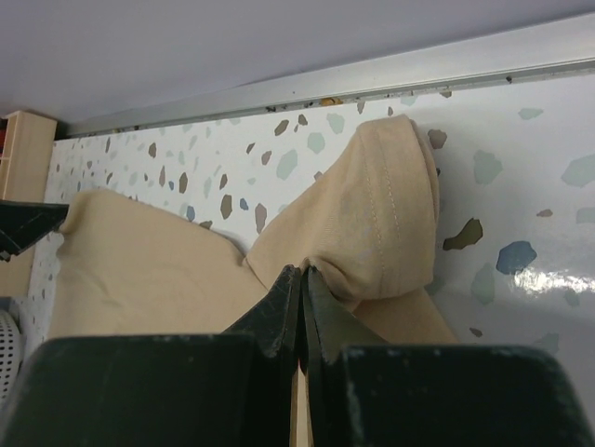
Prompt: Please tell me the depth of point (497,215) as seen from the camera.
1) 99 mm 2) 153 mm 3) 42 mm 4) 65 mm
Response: 2)

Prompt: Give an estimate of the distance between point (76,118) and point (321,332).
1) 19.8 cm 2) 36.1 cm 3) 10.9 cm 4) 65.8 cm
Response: 4)

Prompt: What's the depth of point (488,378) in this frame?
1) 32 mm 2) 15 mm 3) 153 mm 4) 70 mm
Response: 1)

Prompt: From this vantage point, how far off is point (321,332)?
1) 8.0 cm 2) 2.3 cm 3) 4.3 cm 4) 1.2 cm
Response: 1)

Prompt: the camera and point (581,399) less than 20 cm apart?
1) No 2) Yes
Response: 2)

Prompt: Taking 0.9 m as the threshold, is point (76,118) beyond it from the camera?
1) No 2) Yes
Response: 1)

